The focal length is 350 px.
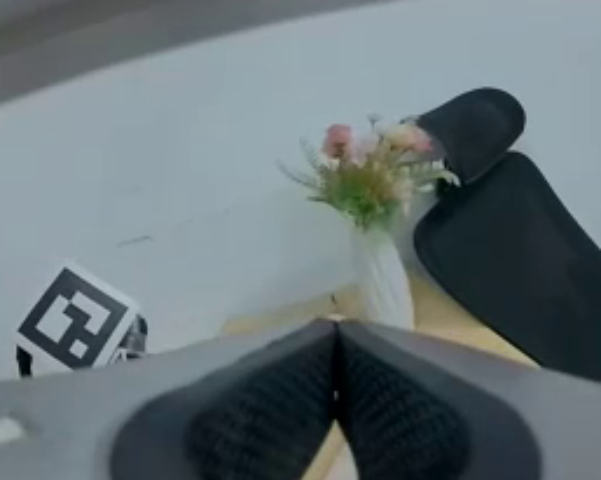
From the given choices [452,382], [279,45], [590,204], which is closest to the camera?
[452,382]

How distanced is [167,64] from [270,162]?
0.947 ft

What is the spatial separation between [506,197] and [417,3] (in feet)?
1.654

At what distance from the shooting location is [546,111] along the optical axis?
0.801m

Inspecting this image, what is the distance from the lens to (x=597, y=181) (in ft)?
2.968

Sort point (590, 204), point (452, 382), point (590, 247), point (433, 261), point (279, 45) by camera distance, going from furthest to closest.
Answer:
point (590, 204), point (590, 247), point (279, 45), point (433, 261), point (452, 382)

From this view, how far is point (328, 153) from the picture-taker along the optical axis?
486mm

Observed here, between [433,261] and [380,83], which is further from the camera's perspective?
[380,83]

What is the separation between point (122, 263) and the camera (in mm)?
719

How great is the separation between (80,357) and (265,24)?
665 millimetres

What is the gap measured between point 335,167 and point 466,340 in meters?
0.334

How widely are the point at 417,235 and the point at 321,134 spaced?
0.987 feet

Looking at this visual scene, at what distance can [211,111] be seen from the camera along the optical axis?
664mm

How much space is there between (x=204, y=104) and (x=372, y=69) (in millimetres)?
370

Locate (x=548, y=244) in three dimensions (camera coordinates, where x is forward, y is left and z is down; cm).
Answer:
(70.0, -55.3, 3.7)

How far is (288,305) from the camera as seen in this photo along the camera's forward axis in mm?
769

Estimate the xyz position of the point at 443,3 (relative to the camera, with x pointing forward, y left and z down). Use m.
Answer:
(0.674, -0.343, -0.555)

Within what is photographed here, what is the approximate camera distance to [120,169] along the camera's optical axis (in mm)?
667

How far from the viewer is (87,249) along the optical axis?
2.296ft

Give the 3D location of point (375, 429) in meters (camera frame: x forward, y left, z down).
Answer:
(0.099, -0.020, 0.055)

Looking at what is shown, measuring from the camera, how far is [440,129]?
628mm

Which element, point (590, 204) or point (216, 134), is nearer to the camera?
point (216, 134)

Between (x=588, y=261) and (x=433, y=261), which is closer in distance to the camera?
(x=433, y=261)
